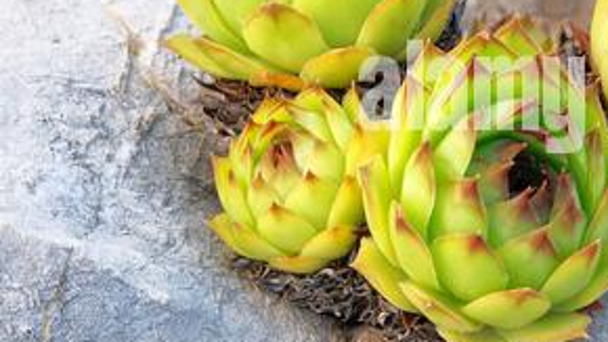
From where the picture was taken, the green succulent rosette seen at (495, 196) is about 403 mm away.
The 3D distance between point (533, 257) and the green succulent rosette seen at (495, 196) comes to 13 mm.
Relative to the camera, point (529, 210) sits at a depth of 400 mm.
